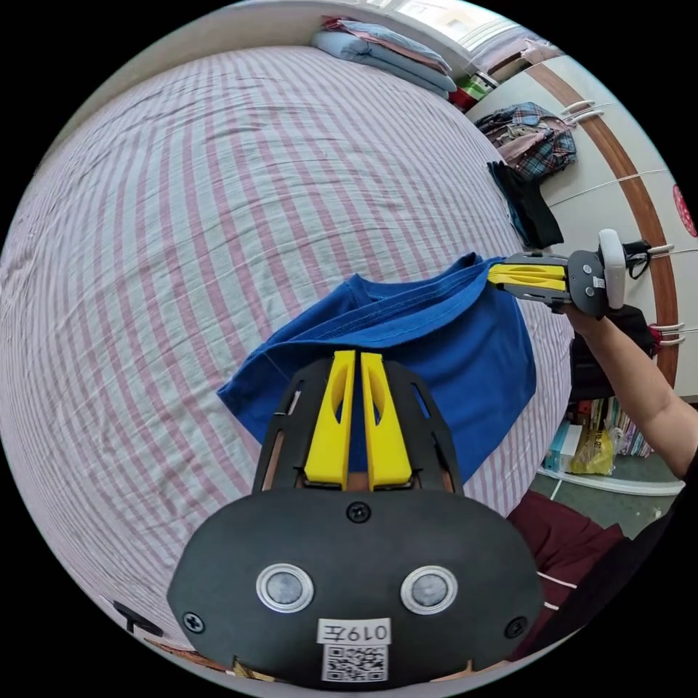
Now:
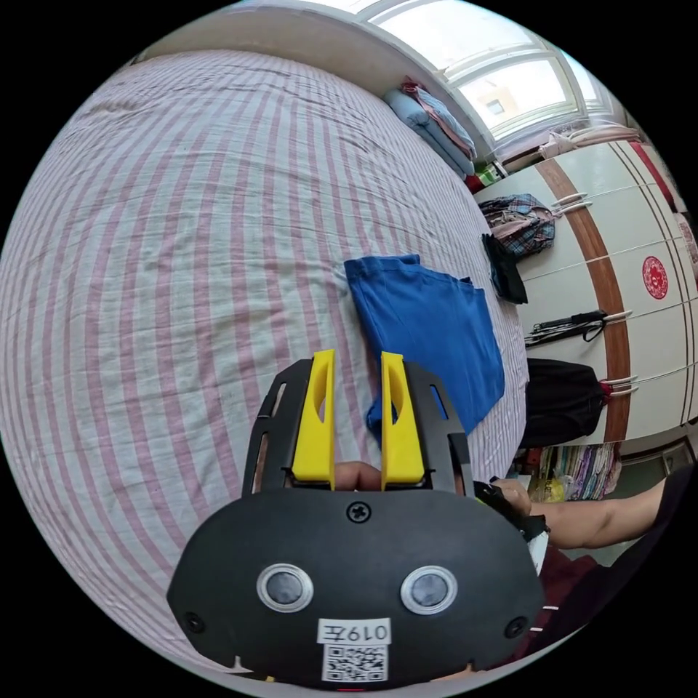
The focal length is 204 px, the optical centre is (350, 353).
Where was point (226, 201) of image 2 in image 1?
[106, 364]
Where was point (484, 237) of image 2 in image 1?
[491, 167]
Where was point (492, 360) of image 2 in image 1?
[516, 360]
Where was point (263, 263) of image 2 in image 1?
[158, 419]
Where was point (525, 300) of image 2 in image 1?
[559, 239]
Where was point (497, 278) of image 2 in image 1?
[520, 222]
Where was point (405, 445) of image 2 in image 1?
moved
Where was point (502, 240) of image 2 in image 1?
[516, 160]
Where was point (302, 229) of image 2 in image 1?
[174, 349]
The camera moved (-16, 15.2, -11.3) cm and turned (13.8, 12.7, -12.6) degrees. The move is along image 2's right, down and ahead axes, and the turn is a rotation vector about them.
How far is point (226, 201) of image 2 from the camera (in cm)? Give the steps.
Same point in image 1: (106, 364)
Lens distortion: too large to triangulate
Depth by eye ≈ 17.8 cm
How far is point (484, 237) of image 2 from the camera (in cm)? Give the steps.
Same point in image 1: (491, 167)
Lens distortion: too large to triangulate
Depth by eye ≈ 73.3 cm
